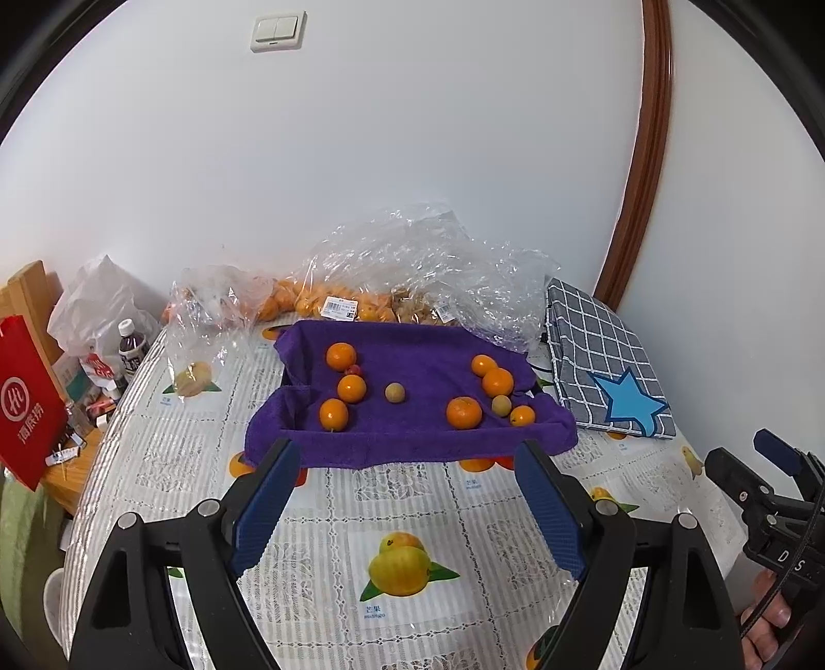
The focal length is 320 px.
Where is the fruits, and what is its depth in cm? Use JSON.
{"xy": [464, 413], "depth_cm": 35.4}
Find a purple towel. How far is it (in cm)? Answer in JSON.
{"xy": [413, 438], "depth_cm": 31.0}
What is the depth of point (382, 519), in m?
0.270
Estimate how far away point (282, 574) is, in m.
0.206
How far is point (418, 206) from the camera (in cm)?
54.5
